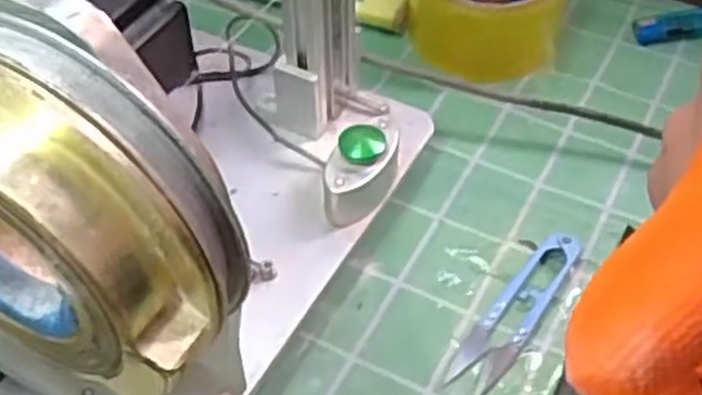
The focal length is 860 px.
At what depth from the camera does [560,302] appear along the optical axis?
416 mm

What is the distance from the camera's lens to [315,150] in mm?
457

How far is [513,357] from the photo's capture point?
0.397 metres

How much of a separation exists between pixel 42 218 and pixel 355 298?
227mm

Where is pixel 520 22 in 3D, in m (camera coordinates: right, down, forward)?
(0.100, -0.104, 0.507)

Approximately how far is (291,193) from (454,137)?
0.361 ft

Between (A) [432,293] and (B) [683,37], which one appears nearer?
(A) [432,293]

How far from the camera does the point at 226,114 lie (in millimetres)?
477

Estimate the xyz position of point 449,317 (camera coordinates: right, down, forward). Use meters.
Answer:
(0.048, 0.058, 0.413)

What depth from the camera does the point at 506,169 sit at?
479 millimetres

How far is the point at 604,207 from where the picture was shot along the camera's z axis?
1.495 ft

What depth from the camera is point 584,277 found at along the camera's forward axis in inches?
16.94

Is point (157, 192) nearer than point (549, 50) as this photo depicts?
Yes

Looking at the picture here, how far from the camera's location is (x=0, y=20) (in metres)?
0.232

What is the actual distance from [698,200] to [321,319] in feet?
0.976

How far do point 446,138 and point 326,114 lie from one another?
2.89 inches

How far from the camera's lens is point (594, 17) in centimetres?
56.9

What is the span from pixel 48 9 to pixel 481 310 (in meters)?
0.256

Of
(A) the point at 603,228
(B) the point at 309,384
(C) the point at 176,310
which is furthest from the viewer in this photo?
(A) the point at 603,228

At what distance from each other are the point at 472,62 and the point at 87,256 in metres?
0.347

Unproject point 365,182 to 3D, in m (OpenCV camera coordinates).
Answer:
(0.007, -0.007, 0.413)

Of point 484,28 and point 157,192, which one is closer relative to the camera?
point 157,192

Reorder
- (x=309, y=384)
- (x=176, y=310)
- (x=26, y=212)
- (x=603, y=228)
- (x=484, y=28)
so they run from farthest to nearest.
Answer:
1. (x=484, y=28)
2. (x=603, y=228)
3. (x=309, y=384)
4. (x=176, y=310)
5. (x=26, y=212)
